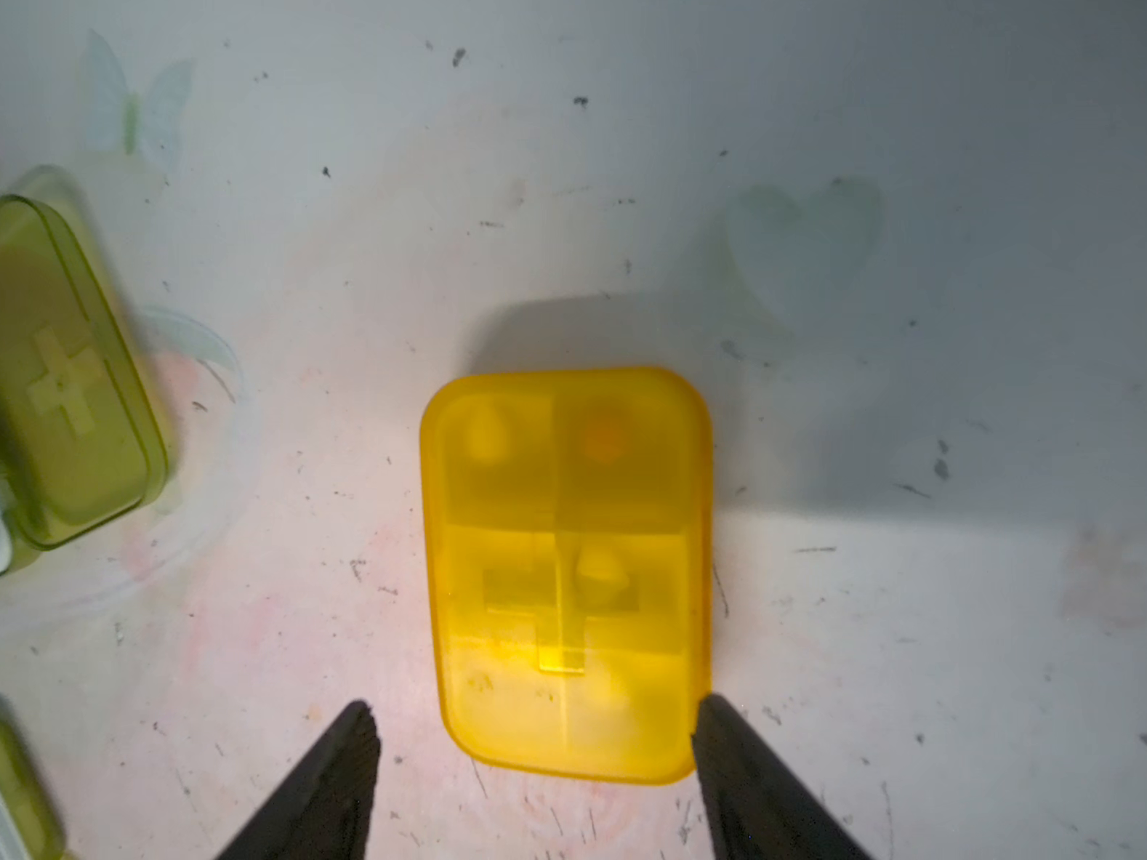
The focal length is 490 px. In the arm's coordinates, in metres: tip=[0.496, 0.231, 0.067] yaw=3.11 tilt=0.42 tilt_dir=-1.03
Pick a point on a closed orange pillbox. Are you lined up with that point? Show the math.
Closed orange pillbox: at (567, 577)
Where the gripper would land: (547, 656)
Offset right in the image ≈ 0.004 m
Offset up in the image ≈ 0.019 m
Image right, in the arm's axes = (cos(yaw), sin(yaw)) = (cos(3.11), sin(3.11)) = (-1.000, 0.032)
Image up, in the arm's axes = (-sin(yaw), cos(yaw)) = (-0.032, -1.000)
Move = offset right × image right + offset up × image up = 0.004 × (-1.000, 0.032) + 0.019 × (-0.032, -1.000) = (-0.005, -0.019) m
Goal = tip + move = (0.496, 0.231) + (-0.005, -0.019) = (0.491, 0.212) m
Distance to move = √((-0.005)² + (-0.019)²) = 0.01965 m
Lined up (within 0.02 m)? 0.01965 < 0.02, so yes
